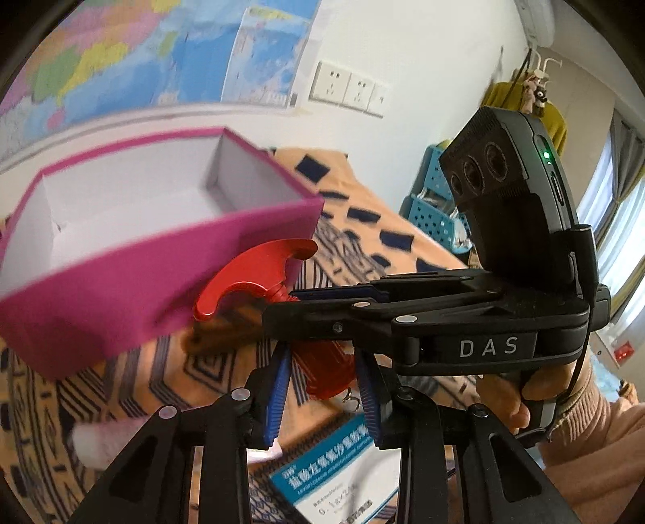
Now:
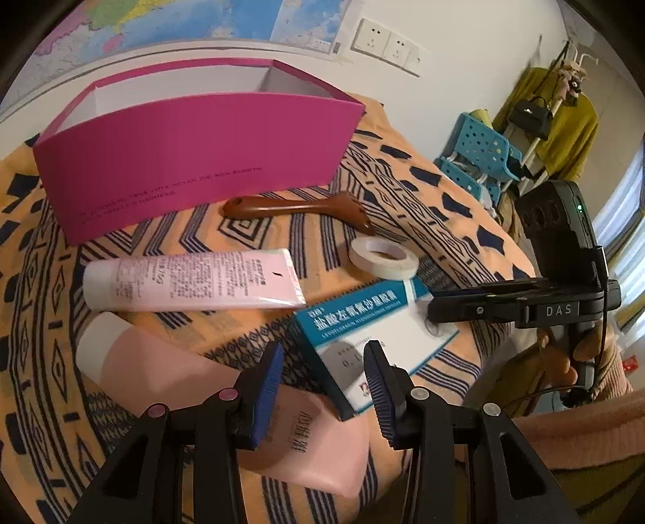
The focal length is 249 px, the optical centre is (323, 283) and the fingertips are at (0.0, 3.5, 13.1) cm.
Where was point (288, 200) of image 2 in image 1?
[251, 324]
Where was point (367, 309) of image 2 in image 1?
[337, 455]
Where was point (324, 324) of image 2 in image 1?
[298, 482]
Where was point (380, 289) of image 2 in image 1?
[350, 427]
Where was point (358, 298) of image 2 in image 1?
[328, 445]
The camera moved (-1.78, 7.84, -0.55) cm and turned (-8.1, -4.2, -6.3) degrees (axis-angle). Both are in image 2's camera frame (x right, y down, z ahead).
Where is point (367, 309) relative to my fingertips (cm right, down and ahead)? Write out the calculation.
Same point in image 1: (337, 455)
Lens distortion: too large to triangulate
Estimated depth ≈ 15.6 cm
Right of the camera = (x - centre x) · depth / focal length = (367 - 323) · 15.6 / 249 = 2.8 cm
Down from the camera = (y - centre y) · depth / focal length = (309 - 283) · 15.6 / 249 = 1.6 cm
Offset = (right, down, depth) - fingertips = (2.8, 1.6, 15.6) - (0.0, 3.5, 13.1) = (2.8, -1.9, 2.5) cm
Would the fingertips close on that exact spot? no
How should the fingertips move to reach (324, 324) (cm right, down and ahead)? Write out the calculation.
Same point in image 1: (298, 482)
Lens distortion: too large to triangulate
Estimated depth ≈ 13.9 cm
Right of the camera = (x - centre x) · depth / focal length = (324 - 323) · 13.9 / 249 = 0.1 cm
Down from the camera = (y - centre y) · depth / focal length = (324 - 283) · 13.9 / 249 = 2.3 cm
Offset = (right, down, depth) - fingertips = (0.1, 2.3, 13.9) - (0.0, 3.5, 13.1) = (0.1, -1.2, 0.8) cm
Would the fingertips close on that exact spot? maybe
